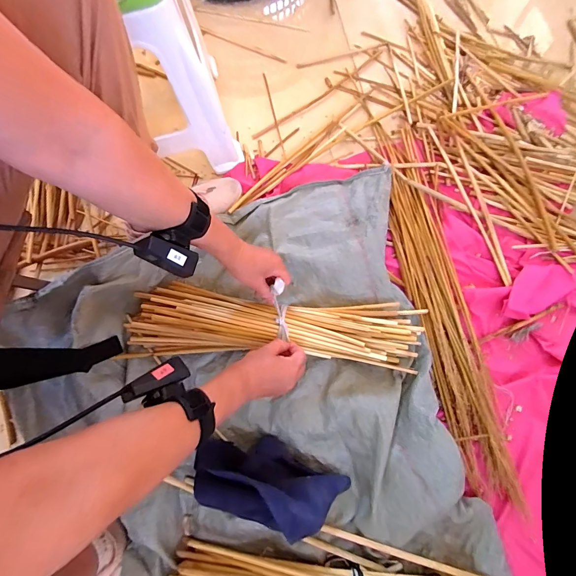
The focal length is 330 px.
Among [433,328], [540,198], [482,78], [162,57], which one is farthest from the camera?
[482,78]

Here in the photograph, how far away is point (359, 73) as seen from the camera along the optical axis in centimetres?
74.8

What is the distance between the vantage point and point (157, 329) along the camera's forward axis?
0.542 meters

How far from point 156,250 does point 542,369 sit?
0.647m

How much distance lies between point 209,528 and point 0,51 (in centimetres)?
59.8

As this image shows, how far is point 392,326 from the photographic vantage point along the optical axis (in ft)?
1.810

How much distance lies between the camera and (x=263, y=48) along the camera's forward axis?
79.2 centimetres

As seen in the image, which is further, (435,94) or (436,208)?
(435,94)

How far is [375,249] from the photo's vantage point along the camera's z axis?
1.940ft

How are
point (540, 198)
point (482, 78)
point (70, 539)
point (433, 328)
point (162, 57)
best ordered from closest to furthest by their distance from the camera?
point (70, 539) < point (162, 57) < point (433, 328) < point (540, 198) < point (482, 78)

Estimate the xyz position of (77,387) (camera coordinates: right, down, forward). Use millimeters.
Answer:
(-328, 155, 511)

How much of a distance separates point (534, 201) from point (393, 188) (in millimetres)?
279

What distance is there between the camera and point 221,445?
0.530 m

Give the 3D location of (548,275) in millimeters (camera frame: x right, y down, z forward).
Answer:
(476, -22, 599)

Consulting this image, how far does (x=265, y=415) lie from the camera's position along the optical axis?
0.556 meters

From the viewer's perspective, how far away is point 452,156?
2.212 feet

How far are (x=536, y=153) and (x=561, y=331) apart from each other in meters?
0.359

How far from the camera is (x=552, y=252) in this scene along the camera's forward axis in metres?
0.609

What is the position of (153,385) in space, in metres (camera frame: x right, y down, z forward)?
(-0.146, 0.106, 0.356)

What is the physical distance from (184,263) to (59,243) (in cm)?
41.7

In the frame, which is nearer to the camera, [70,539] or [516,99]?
[70,539]

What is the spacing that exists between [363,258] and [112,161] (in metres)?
0.421

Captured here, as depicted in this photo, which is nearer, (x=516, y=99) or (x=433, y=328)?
(x=433, y=328)
